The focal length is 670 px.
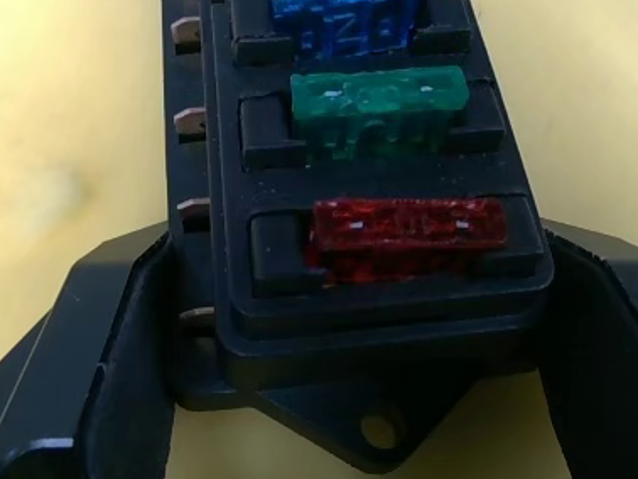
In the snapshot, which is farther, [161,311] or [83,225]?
[83,225]

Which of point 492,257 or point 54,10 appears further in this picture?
point 54,10

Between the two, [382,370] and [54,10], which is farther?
[54,10]

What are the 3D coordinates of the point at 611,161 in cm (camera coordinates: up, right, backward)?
(1.4, 5.2, -11.9)

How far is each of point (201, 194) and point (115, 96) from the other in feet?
0.128

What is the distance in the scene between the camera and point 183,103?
101 mm

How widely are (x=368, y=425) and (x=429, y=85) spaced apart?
0.043 meters

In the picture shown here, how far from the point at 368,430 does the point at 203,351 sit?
23 millimetres

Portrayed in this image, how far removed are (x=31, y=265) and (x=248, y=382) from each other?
45 millimetres

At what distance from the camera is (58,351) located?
6.4 centimetres

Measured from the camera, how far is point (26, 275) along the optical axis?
0.103 m

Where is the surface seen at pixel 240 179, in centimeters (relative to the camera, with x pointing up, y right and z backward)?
(0.7, -1.0, -8.1)

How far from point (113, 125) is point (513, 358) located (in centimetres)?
7.6

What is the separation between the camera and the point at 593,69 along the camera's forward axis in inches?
5.02

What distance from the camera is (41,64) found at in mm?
121

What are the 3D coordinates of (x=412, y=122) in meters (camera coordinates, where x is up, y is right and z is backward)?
(0.015, 0.011, -0.082)

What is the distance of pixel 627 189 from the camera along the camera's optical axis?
116mm

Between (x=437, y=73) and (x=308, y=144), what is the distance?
1.9cm

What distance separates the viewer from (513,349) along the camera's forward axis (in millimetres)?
85

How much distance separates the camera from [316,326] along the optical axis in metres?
0.076

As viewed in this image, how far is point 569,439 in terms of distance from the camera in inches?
3.22
